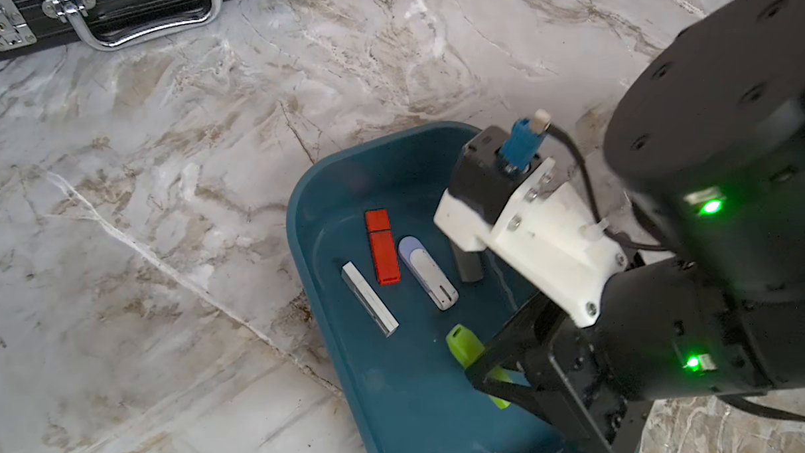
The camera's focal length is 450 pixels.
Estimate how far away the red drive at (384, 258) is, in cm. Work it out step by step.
Real size ≈ 5.3 cm
Endpoints: (375, 211), (390, 284)
Apparent size = √((390 - 375)² + (284 - 211)²) = 75 px
Distance = focal length × real size / apparent size = 450 × 5.3 / 75 = 31.8 cm
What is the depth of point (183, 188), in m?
0.331
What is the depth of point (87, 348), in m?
0.294
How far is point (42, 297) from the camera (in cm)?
29.8
